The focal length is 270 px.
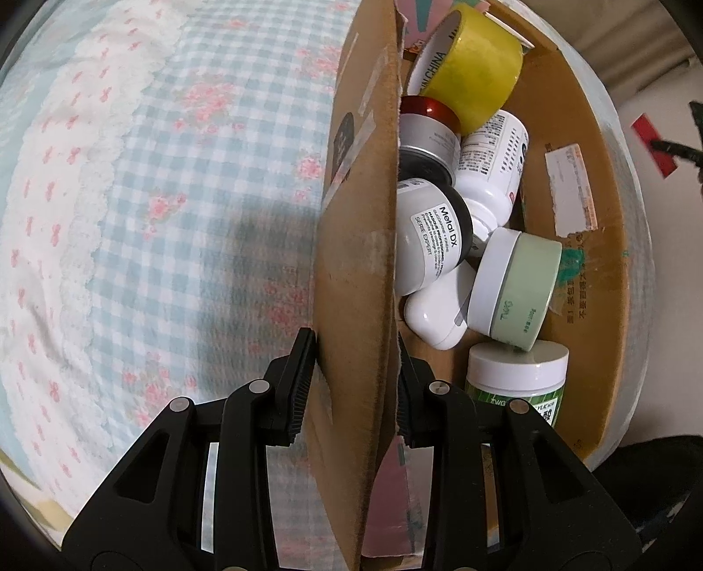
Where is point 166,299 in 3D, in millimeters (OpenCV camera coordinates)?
(-105, 12, 130)

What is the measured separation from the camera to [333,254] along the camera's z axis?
0.332 feet

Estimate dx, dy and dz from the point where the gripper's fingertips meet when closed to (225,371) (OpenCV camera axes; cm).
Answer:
(-7.1, 2.0, 0.7)

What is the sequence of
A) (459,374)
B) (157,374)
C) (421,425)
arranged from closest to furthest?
(421,425) < (157,374) < (459,374)

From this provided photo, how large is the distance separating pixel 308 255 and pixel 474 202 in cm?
11.0

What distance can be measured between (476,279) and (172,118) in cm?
22.4

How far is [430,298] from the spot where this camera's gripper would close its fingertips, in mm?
57

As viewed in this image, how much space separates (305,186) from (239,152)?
0.159 feet

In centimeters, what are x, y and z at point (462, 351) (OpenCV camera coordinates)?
(8.2, 5.2, 17.6)

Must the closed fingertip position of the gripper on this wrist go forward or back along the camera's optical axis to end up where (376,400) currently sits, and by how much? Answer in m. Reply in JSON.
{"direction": "back", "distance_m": 0.067}

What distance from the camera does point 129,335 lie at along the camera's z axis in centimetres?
12.1

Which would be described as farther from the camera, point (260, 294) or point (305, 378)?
point (260, 294)

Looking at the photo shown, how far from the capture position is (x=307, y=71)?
0.156m

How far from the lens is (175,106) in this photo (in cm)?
13.0

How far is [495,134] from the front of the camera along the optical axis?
155mm

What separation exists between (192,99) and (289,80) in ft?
0.235

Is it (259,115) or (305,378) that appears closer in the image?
(305,378)

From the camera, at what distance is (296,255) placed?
0.500 feet

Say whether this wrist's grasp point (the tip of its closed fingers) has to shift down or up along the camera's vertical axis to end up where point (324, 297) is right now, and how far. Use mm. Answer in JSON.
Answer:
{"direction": "up", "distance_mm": 27}

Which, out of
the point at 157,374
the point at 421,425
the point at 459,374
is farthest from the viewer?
the point at 459,374

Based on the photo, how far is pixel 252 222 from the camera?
146mm

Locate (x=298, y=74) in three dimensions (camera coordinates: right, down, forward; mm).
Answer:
(-37, -151, 154)

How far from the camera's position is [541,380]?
13.1 centimetres

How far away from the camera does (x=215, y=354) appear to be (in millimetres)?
137

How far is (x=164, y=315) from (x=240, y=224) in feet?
0.230

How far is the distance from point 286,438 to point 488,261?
136mm

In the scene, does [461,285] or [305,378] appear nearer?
[305,378]
